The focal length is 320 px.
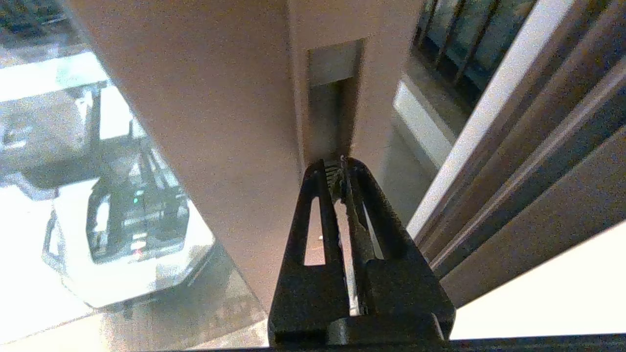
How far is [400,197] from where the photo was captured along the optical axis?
4.474 ft

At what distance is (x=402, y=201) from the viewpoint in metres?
1.35
